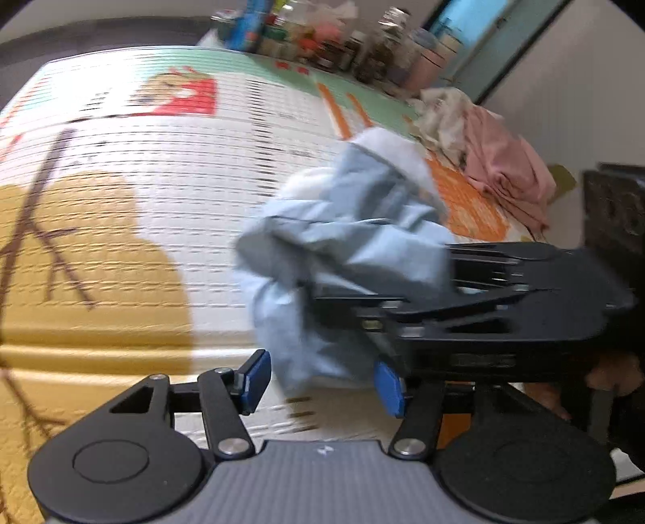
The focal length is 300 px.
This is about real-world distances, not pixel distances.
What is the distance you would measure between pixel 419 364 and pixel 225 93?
0.439 m

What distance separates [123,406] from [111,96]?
0.438 meters

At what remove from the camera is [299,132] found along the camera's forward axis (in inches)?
14.18

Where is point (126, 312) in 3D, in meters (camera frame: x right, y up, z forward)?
(-0.139, -0.021, 0.175)

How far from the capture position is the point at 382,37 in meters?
0.558

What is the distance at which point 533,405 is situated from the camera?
2.58 inches

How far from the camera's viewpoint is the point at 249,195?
270 millimetres

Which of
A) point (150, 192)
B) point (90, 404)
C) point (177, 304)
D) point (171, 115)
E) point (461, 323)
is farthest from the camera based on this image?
point (171, 115)

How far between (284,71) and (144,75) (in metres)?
0.264

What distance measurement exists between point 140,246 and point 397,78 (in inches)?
30.86

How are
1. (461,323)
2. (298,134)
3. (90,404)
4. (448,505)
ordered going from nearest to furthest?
1. (448,505)
2. (461,323)
3. (90,404)
4. (298,134)

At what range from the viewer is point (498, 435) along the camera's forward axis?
0.182 ft

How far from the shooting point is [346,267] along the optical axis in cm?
16.1

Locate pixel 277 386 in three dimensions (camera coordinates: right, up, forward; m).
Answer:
(-0.032, -0.071, 0.195)

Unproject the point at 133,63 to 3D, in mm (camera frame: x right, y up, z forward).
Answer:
(-335, 382, 334)

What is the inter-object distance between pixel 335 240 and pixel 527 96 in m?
1.922

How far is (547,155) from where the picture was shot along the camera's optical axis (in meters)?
1.266

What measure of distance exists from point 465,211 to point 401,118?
267 mm

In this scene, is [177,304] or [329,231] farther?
[177,304]

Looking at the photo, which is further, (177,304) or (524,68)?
(524,68)

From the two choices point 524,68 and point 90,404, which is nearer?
point 90,404

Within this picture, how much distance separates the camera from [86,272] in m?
0.173

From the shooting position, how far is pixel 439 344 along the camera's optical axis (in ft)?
0.297
